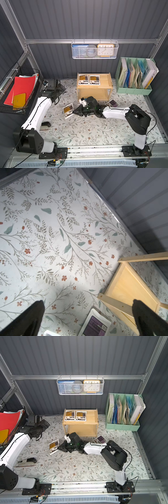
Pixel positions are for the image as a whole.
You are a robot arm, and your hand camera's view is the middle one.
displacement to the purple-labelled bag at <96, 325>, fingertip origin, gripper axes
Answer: Looks like 3.0 centimetres right, 25.1 centimetres down and 11.1 centimetres forward.
